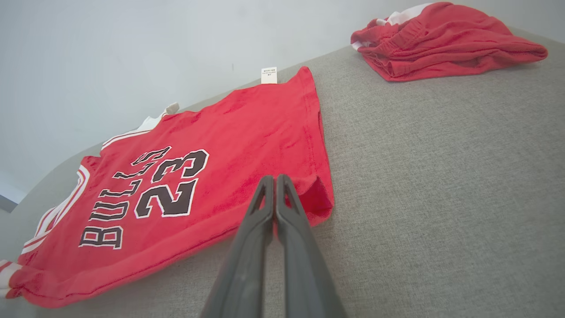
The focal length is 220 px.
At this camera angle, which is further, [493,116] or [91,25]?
[91,25]

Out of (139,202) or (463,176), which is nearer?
(463,176)

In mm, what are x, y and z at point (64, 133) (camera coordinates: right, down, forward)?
(-728, -141, 695)

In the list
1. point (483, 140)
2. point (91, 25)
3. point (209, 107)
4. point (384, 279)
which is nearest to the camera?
point (384, 279)

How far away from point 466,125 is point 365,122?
0.284 feet

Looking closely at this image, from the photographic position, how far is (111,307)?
186 mm

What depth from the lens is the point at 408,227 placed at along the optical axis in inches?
5.94

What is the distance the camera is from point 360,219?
0.165 metres

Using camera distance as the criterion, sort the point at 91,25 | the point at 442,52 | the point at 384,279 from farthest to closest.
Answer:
the point at 91,25, the point at 442,52, the point at 384,279

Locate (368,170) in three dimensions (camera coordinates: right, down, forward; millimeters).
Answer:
(74, -5, 189)

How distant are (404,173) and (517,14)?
0.690 metres

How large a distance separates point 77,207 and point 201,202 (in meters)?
0.219

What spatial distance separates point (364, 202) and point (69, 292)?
0.916ft

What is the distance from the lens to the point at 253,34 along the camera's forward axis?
529mm

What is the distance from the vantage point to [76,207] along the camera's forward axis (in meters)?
0.297

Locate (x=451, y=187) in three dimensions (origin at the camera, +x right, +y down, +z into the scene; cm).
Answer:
(12.4, 0.9, 15.7)

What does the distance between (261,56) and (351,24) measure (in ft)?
0.763

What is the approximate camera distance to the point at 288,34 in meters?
0.530

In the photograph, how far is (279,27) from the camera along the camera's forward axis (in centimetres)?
51.9

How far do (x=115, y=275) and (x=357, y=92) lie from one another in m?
0.318

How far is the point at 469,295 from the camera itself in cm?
11.9

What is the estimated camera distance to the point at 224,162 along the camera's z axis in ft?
0.825

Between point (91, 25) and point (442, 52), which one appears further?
point (91, 25)
